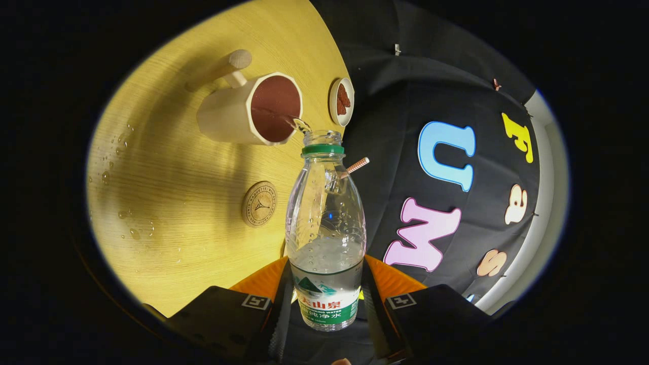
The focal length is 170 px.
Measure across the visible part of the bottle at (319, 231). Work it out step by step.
Actual size ~ 5.4 cm
Opposite edges: (286, 231), (365, 231)
Size in the image = 365 - 286 = 79 px
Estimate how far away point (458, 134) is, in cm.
52.9
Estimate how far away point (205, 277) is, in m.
0.16
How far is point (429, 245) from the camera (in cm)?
56.9
